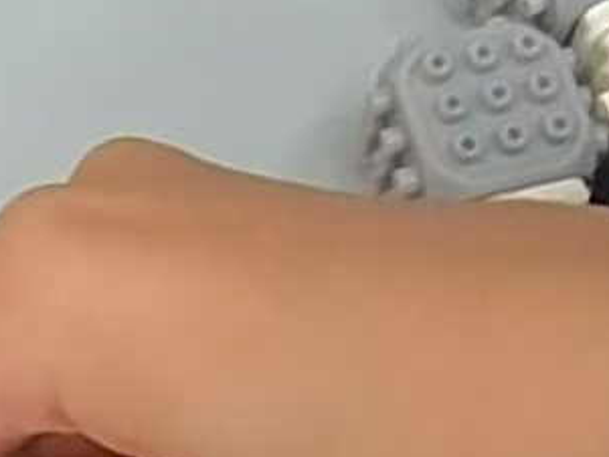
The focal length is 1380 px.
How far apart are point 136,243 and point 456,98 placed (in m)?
0.093

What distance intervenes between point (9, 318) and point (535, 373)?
6.0 centimetres

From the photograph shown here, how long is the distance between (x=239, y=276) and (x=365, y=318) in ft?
0.049

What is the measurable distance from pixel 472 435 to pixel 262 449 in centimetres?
2.3

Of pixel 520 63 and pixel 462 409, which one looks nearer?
pixel 462 409

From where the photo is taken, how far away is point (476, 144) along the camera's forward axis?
23.1 cm

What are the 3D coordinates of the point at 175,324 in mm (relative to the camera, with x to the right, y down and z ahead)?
(-14, 11, 153)

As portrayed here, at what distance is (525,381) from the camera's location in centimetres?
15.1

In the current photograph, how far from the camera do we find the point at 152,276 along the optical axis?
15.5 centimetres

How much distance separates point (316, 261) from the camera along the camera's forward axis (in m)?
0.157

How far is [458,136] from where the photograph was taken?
9.19 inches

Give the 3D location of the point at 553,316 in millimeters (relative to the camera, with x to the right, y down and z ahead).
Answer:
(27, 10, 152)

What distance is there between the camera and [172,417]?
0.154 meters

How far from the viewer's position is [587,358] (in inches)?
5.93

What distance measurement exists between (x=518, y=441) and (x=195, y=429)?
35 millimetres

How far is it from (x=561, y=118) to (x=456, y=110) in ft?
0.057

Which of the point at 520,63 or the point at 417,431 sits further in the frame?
the point at 520,63

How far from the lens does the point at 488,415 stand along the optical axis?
15.0 cm

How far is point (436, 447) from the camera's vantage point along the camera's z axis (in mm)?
151

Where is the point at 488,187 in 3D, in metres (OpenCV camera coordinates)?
(0.030, -0.007, 0.233)
